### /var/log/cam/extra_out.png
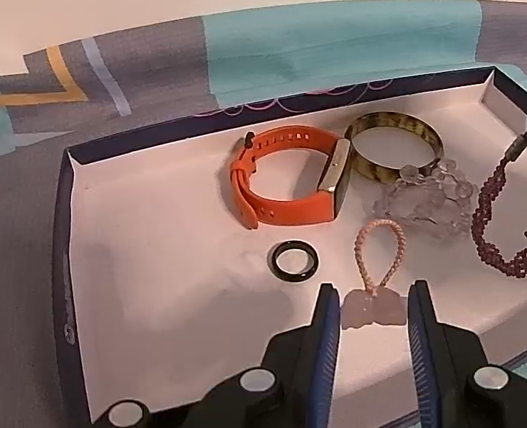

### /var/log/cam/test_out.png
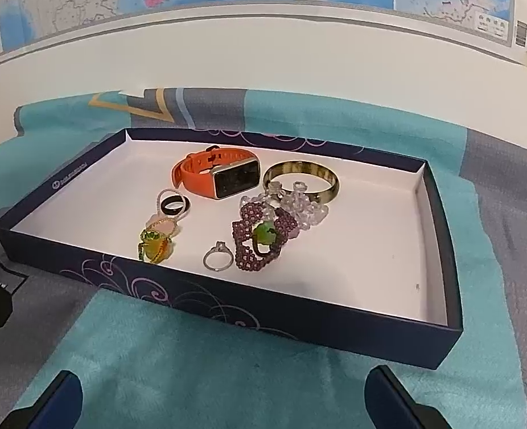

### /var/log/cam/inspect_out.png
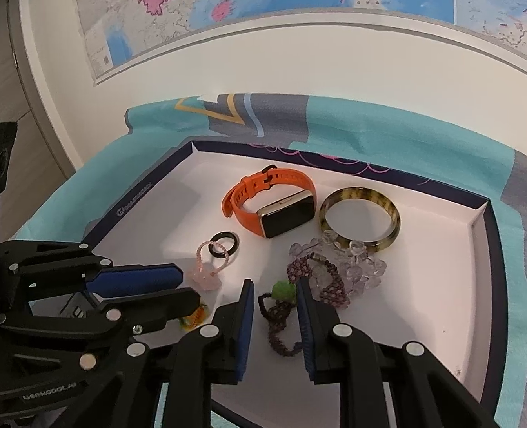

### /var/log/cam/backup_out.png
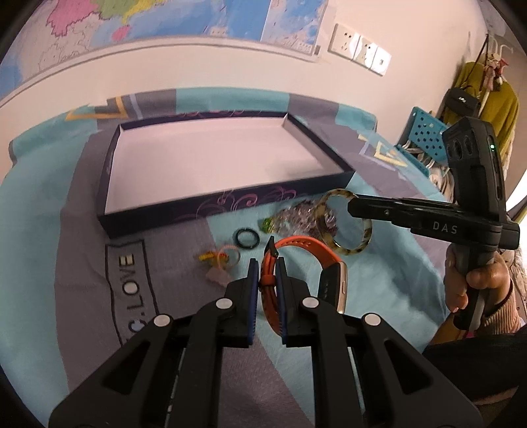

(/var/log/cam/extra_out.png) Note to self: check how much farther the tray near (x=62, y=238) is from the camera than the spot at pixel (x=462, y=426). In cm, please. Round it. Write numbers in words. fourteen centimetres
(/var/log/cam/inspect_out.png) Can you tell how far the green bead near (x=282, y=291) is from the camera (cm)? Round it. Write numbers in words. thirteen centimetres
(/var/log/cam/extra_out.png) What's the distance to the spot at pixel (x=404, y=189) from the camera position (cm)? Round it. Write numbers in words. twenty-three centimetres
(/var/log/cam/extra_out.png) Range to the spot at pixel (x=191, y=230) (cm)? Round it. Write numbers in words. twenty-three centimetres
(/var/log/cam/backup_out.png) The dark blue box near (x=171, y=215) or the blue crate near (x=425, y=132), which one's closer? the dark blue box
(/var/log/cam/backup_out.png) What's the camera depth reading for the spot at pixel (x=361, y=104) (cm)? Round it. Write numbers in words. fifty-four centimetres
